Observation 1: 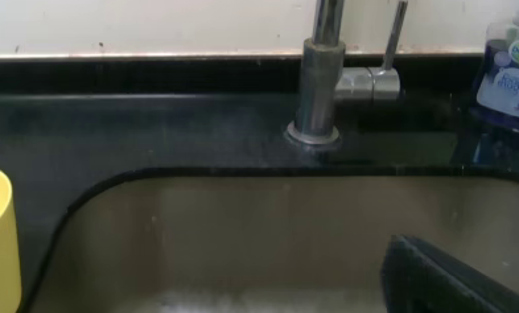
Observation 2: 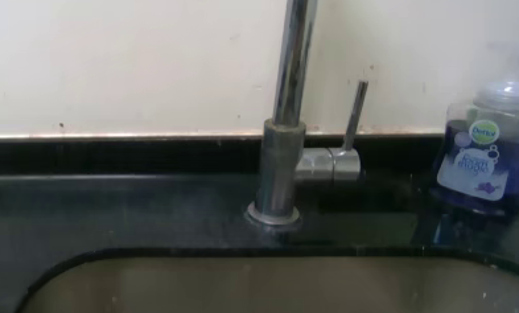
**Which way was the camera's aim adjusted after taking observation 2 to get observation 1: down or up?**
down

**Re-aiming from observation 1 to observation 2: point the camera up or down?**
up

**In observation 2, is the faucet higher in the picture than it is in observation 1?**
no

